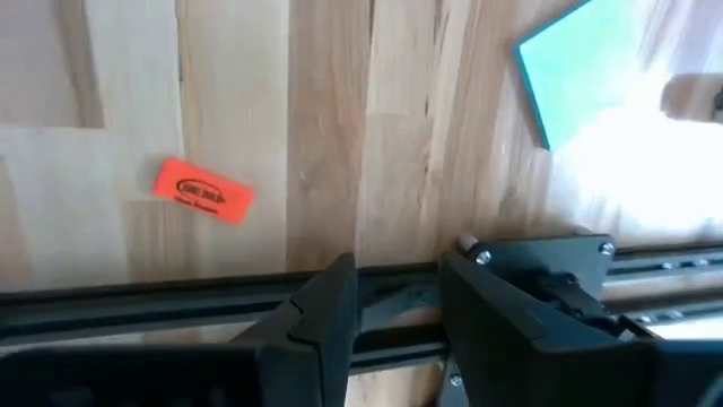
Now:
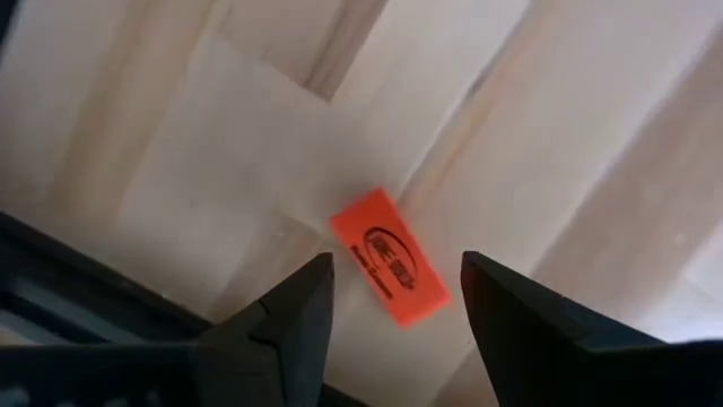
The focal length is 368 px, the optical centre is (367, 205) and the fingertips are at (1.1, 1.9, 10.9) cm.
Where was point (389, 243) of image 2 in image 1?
[193, 185]
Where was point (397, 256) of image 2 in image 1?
[202, 189]
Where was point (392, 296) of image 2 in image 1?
[217, 211]
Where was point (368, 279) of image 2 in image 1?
[198, 210]
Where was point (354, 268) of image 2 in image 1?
[190, 208]
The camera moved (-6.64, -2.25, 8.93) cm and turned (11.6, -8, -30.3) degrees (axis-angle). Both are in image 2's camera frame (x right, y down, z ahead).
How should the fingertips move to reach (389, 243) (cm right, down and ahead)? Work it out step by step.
Same point in image 1: (193, 185)
Lens distortion: small
With the camera's turn undone = (193, 185) rotated by (-11.6, 8, 30.3) degrees = (265, 188)
Shift in x = 265 - 389 = -124 px
Pixels from centre = 265 - 367 = -102 px
Depth = (focal length * move right - pixels from centre * move ahead) / shift = (368 * (-6.64) - (-102) * 8.93) / (-124) = (-2443.52 - (-910.86)) / (-124) = -1532.66 / (-124) = 12.4 cm
Right of the camera = (x - centre x) * depth / focal length = (389 - 367) * 12.4 / 368 = 0.7 cm
Down from the camera = (y - centre y) * depth / focal length = (243 - 205) * 12.4 / 368 = 1.3 cm
Offset = (right, down, depth) - fingertips = (0.7, 1.3, 12.4) - (1.1, 1.9, 10.9) = (-0.4, -0.6, 1.5) cm
Between the fingers? maybe
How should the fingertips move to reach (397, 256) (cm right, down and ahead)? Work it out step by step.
Same point in image 1: (202, 189)
Lens distortion: small
With the camera's turn undone = (202, 189) rotated by (-11.6, 8, 30.3) degrees = (269, 195)
Shift in x = 269 - 397 = -128 px
Pixels from centre = 269 - 367 = -98 px
Depth = (focal length * move right - pixels from centre * move ahead) / shift = (368 * (-6.64) - (-98) * 8.93) / (-128) = (-2443.52 - (-875.14)) / (-128) = -1568.38 / (-128) = 12.3 cm
Right of the camera = (x - centre x) * depth / focal length = (397 - 367) * 12.3 / 368 = 1.0 cm
Down from the camera = (y - centre y) * depth / focal length = (256 - 205) * 12.3 / 368 = 1.7 cm
Offset = (right, down, depth) - fingertips = (1.0, 1.7, 12.3) - (1.1, 1.9, 10.9) = (-0.1, -0.2, 1.4) cm
Between the fingers? maybe
